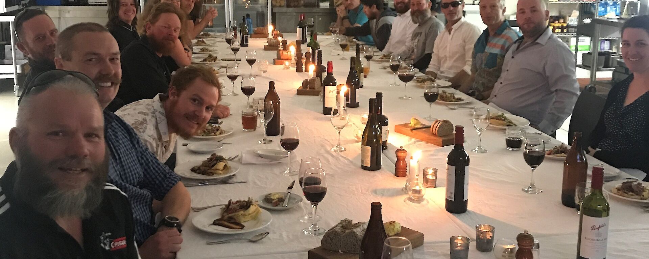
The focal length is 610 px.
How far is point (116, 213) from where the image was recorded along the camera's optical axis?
1372mm

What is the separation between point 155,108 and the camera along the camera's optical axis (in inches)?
87.0

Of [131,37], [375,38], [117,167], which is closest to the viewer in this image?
[117,167]

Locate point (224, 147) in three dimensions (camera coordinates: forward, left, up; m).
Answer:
(2.42, 0.40, -0.07)

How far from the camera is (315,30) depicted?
8.89 m

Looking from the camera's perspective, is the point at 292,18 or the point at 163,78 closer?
the point at 163,78

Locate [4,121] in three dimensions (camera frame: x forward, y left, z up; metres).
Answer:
(5.49, 2.90, 0.07)

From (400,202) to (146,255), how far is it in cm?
74

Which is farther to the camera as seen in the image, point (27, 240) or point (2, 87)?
point (2, 87)

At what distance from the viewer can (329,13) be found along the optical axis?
29.9 feet

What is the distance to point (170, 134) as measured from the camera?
90.1 inches

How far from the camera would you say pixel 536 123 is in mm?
3559

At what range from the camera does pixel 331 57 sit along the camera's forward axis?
17.2 feet

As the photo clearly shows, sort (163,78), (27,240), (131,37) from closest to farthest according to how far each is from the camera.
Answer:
(27,240)
(163,78)
(131,37)

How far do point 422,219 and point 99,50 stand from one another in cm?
134

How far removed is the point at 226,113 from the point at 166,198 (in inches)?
47.4

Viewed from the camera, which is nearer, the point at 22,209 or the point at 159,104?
the point at 22,209

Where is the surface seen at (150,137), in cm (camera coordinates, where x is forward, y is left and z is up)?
(216, 62, -3)

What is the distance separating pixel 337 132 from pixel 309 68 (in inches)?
56.5

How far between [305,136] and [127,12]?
95.8 inches

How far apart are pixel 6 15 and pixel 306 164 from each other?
6270mm

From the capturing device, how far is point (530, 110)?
3.61 metres

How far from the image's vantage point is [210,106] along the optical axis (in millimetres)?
2242
